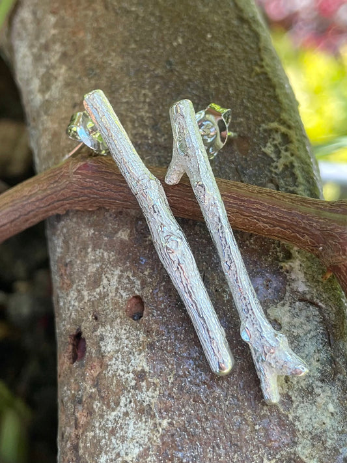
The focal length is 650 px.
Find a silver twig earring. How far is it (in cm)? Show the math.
Position in the image: (230, 256)
Opposite edges: (173, 105), (277, 399)
Size in pixels = sqrt((277 - 173)^2 + (399 - 105)^2) = 312 px
Real size: about 3.2 cm
Depth = focal length * real size / size in pixels = 650 * 3.2 / 312 = 6.7 cm
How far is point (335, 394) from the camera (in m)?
0.069
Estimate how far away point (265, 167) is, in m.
0.079
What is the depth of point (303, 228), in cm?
6.8
